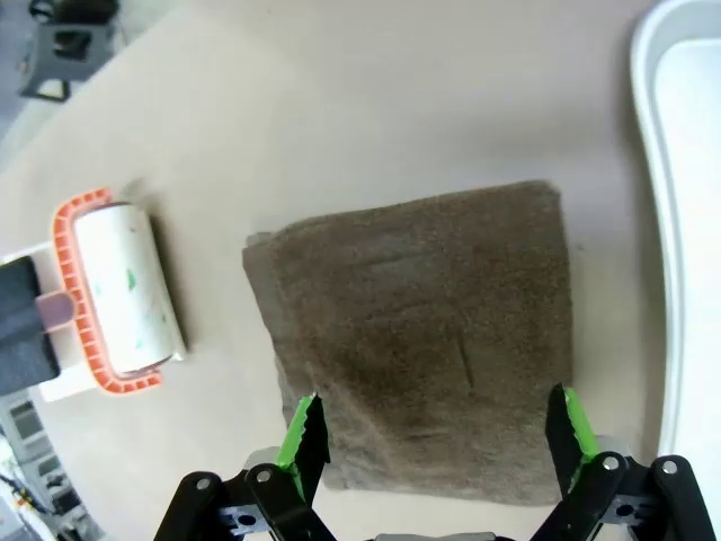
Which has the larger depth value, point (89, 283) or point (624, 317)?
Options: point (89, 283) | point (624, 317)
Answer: point (89, 283)
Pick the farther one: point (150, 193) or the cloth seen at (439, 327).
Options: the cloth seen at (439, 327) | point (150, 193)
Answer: point (150, 193)
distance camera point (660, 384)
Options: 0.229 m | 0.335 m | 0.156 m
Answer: 0.156 m
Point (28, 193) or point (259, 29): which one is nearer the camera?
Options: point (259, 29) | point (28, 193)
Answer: point (259, 29)
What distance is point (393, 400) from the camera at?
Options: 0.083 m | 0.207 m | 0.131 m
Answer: 0.207 m
